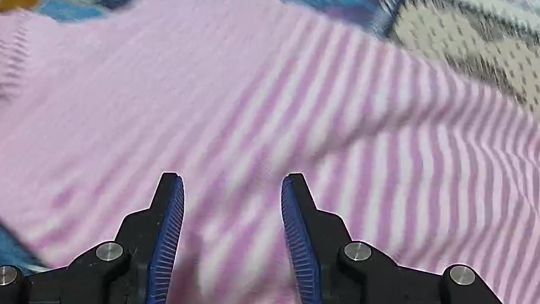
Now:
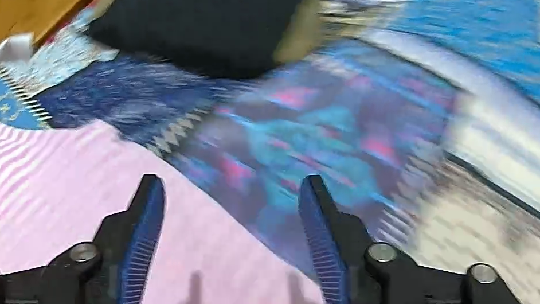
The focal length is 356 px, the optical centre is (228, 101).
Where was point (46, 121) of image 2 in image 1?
[109, 11]
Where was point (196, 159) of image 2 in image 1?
out of view
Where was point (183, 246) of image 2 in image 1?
[231, 8]
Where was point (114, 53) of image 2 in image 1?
out of view
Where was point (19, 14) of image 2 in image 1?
out of view
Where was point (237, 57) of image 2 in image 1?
out of view
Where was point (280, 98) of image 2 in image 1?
out of view
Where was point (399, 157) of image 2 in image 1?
out of view
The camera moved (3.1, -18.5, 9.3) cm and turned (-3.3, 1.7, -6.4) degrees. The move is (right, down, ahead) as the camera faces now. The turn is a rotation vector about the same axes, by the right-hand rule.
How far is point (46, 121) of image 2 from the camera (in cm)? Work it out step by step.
Same point in image 1: (109, 11)
Lens distortion: too large to triangulate
Depth by eye ≈ 33.6 cm
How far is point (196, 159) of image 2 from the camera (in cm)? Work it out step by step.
Same point in image 1: out of view, so can't triangulate
Depth by eye ≈ 28.2 cm
